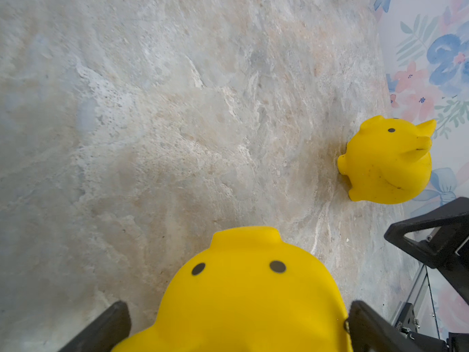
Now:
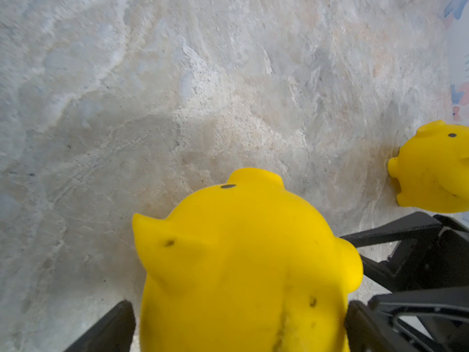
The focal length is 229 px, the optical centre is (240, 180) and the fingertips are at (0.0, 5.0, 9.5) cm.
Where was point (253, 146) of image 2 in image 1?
[188, 174]
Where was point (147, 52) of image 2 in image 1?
[20, 80]
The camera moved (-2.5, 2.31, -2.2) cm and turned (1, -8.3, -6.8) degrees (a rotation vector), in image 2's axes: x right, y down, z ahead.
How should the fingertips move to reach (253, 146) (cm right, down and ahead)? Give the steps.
Match in image 1: (188, 174)
Lens distortion: small
With the camera's turn undone = (188, 174) rotated by (-1, 8.3, 6.8) degrees = (223, 174)
Disparity in x = 223 - 253 = -30 px
Pixels from centre = 223 - 240 = -17 px
Depth = (focal length · move right - pixels from centre · move ahead) / disparity = (229 · (-2.5) - (-17) · (-2.2)) / (-30) = (-572.5 - 37.4) / (-30) = -609.9 / (-30) = 20.3 cm
Right of the camera ≈ 1.1 cm
Down from the camera ≈ -2.8 cm
From the fingertips = (right, down, depth) - fingertips = (1.1, -2.8, 20.3) - (0.0, 5.0, 9.5) = (1.1, -7.8, 10.8) cm
Between the fingers? no
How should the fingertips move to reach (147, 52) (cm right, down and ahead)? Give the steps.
Match in image 1: (20, 80)
Lens distortion: small
With the camera's turn undone = (20, 80) rotated by (-1, 8.3, 6.8) degrees = (89, 75)
Disparity in x = 89 - 147 = -58 px
Pixels from centre = 89 - 240 = -151 px
Depth = (focal length · move right - pixels from centre · move ahead) / disparity = (229 · (-2.5) - (-151) · (-2.2)) / (-58) = (-572.5 - 332.2) / (-58) = -904.7 / (-58) = 15.6 cm
Right of the camera ≈ -6.4 cm
Down from the camera ≈ -8.2 cm
From the fingertips = (right, down, depth) - fingertips = (-6.4, -8.2, 15.6) - (0.0, 5.0, 9.5) = (-6.4, -13.2, 6.1) cm
Between the fingers? no
